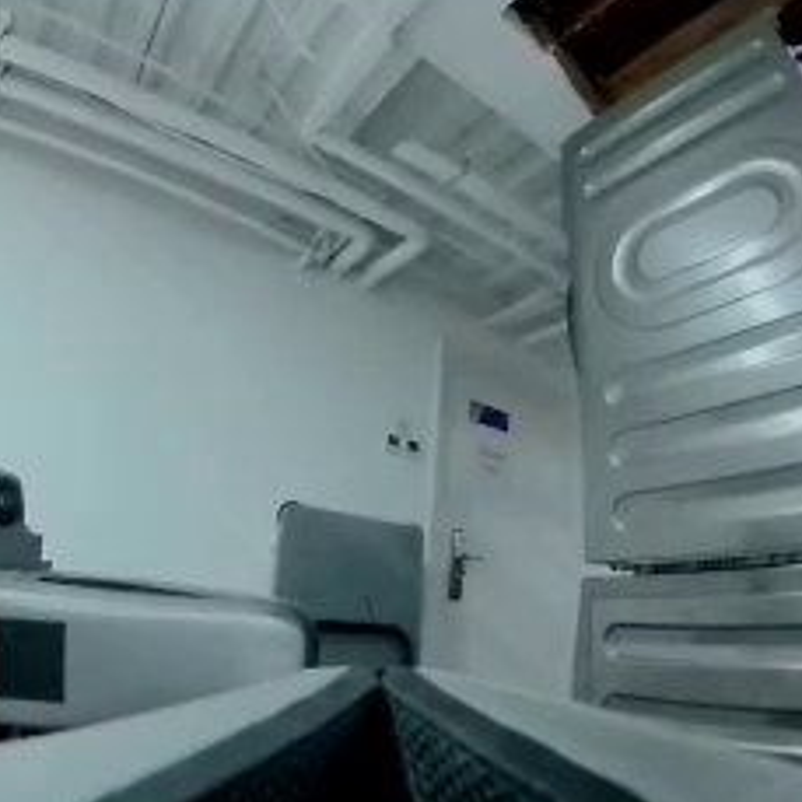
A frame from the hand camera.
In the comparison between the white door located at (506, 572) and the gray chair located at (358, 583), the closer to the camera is the gray chair.
